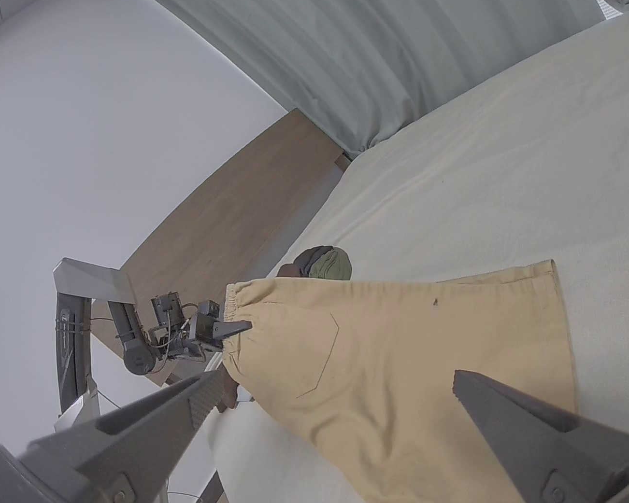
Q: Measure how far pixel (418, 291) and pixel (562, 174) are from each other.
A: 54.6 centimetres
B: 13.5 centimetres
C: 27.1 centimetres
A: C
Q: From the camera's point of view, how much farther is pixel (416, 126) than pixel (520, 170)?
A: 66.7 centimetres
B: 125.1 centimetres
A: A
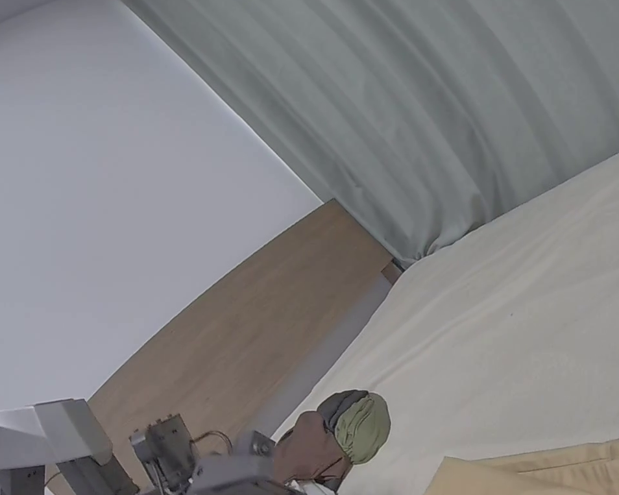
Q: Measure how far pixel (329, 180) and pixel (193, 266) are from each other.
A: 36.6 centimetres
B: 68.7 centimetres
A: B
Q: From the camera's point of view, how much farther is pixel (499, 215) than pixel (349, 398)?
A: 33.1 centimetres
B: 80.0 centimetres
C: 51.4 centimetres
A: C
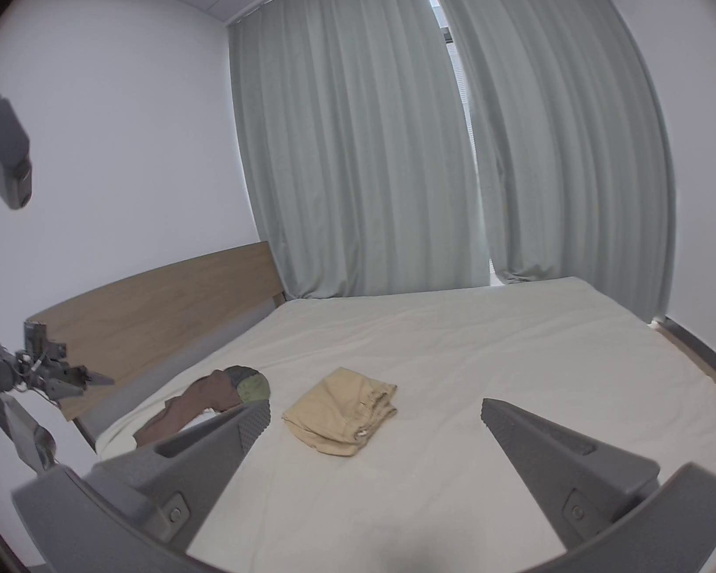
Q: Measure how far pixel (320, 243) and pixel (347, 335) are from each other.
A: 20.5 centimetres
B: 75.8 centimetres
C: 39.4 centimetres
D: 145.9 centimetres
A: B
